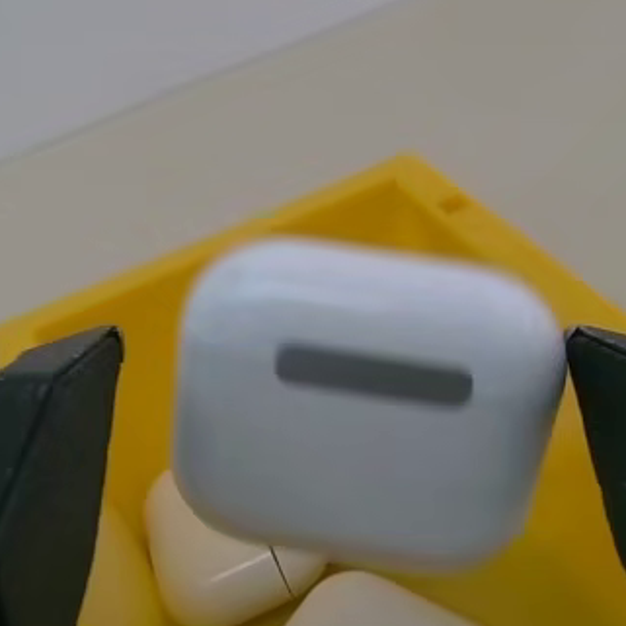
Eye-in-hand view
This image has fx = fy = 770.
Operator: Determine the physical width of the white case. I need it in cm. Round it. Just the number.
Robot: 5
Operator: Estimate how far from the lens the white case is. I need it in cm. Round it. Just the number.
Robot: 9
